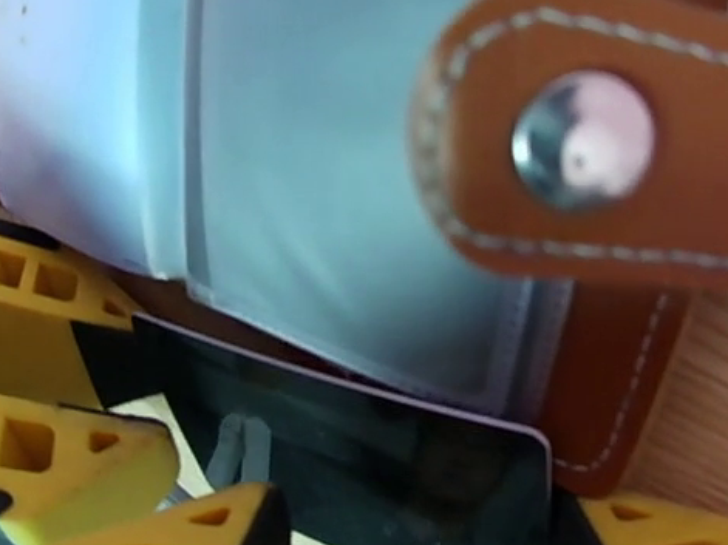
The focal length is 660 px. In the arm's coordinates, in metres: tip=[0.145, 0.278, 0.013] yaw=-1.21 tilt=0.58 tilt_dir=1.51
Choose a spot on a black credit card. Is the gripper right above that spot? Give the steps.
Black credit card: pixel (422, 490)
Spot straight below the gripper: (441, 502)
Gap right in the picture ≈ -0.004 m
Gap up in the picture ≈ 0.001 m
Picture right, in the arm's axes = (cos(yaw), sin(yaw)) = (cos(-1.21), sin(-1.21)) = (0.353, -0.936)
Picture up, in the arm's axes = (-sin(yaw), cos(yaw)) = (0.936, 0.353)
Move = gap right × picture right + gap up × picture up = -0.004 × (0.353, -0.936) + 0.001 × (0.936, 0.353) = (0.000, 0.004) m
Goal = tip + move = (0.145, 0.278) + (0.000, 0.004) = (0.145, 0.282) m
Length of the move = √(0.000² + 0.004²) = 0.004 m
Lined up (within 0.02 m)? 0.004 < 0.02, so yes
